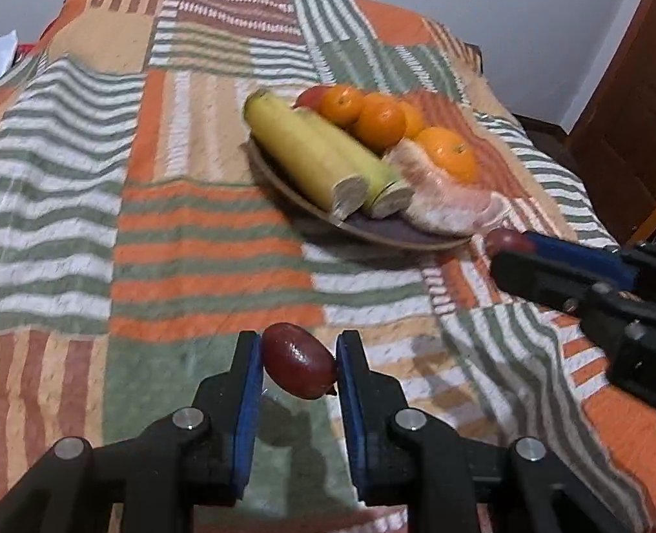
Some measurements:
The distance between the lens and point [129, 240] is 21.4 centimetres.
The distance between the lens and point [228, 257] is 22.7 centimetres.
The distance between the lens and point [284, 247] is 24.3 centimetres.
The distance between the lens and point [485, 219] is 25.2 centimetres.
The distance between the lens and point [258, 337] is 11.9 centimetres.
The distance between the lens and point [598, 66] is 160.4 centimetres.
